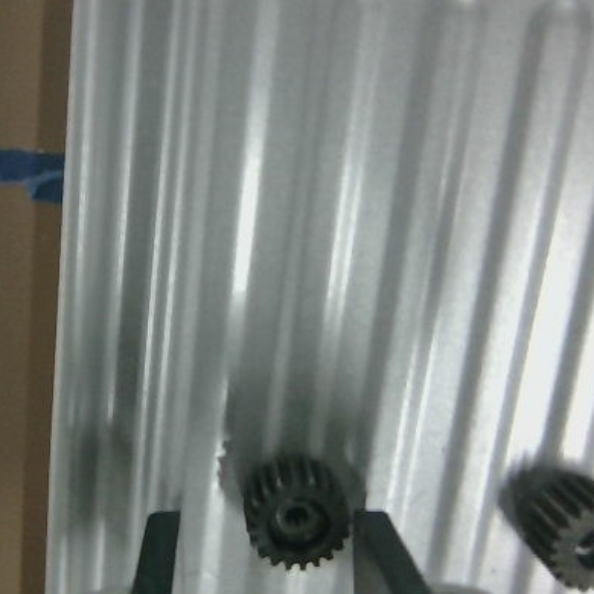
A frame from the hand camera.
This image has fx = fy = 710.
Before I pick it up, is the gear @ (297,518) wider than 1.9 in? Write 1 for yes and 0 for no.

0

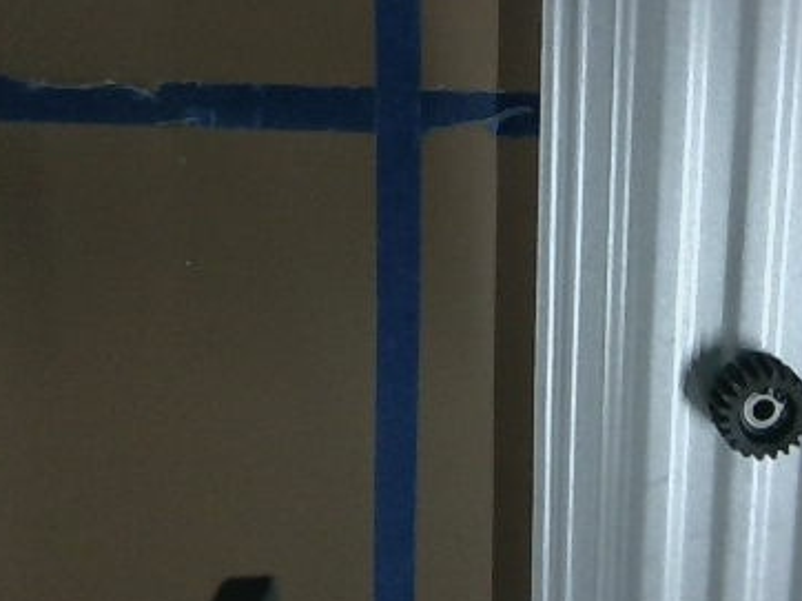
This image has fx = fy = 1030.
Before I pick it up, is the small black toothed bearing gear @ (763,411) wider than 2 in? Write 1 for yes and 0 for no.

0

